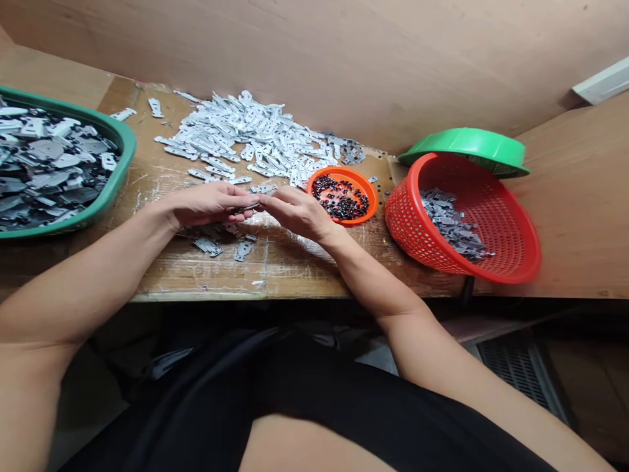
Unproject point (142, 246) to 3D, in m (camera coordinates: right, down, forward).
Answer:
(-0.228, 0.019, 0.254)

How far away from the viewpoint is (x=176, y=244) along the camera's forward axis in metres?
0.329

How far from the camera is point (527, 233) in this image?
604 mm

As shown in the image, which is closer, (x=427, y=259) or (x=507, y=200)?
(x=427, y=259)

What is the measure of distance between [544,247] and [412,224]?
1.278 ft

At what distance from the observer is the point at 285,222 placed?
331 mm

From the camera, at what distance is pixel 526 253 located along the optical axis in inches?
22.67

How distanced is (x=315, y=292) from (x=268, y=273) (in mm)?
105

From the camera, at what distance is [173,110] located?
0.417 metres

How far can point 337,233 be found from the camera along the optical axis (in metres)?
0.369

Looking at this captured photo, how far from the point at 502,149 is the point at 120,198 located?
77.7cm

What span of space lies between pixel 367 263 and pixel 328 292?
0.364 feet

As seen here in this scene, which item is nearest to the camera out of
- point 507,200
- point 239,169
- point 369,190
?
point 239,169

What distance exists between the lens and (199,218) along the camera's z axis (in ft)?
0.954

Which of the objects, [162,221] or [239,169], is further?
[239,169]

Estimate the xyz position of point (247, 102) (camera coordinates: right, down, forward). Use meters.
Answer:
(-0.148, -0.383, 0.449)

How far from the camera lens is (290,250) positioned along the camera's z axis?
41.5 cm

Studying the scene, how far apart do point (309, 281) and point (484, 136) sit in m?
0.570

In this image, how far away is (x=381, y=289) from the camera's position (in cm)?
36.5

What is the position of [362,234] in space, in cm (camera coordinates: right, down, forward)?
(11.4, -0.6, 52.1)

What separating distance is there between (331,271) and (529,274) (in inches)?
16.65

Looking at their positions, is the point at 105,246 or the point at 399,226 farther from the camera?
the point at 399,226

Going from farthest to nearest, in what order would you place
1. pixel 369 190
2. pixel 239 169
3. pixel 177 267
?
pixel 369 190 > pixel 239 169 > pixel 177 267
